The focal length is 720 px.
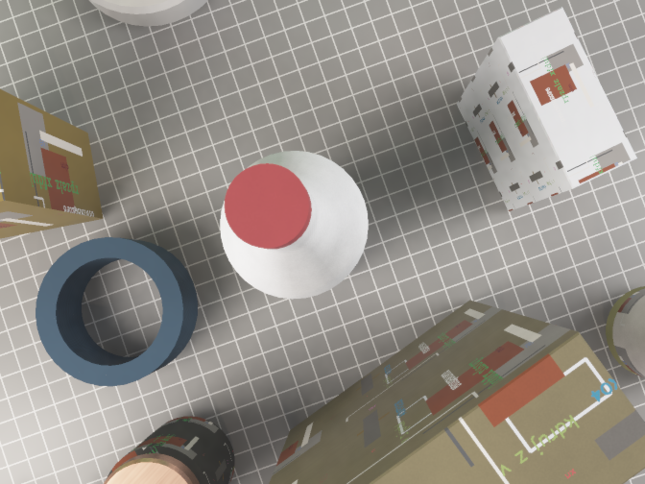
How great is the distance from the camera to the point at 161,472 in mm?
438

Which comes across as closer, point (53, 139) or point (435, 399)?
point (435, 399)

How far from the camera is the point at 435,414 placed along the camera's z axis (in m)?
0.311

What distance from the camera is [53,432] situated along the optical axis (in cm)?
56.0

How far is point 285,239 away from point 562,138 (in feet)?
0.666

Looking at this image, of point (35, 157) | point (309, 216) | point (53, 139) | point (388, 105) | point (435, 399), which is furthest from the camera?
point (388, 105)

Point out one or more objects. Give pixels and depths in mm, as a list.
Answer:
- bottle [283,217]: 255 mm

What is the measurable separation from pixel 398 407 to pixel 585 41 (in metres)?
0.341

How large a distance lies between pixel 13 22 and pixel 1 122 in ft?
0.631

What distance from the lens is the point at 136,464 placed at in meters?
0.439

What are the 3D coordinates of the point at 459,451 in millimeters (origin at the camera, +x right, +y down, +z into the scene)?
(53, 82, 281)

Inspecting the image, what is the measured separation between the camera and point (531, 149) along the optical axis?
425mm

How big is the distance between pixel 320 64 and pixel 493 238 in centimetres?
19.0

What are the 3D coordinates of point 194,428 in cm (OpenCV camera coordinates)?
(-9.1, 13.3, 51.5)

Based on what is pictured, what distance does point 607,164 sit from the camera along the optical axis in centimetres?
38.6

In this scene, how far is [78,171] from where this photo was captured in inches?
20.80

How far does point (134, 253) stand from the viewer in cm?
51.3
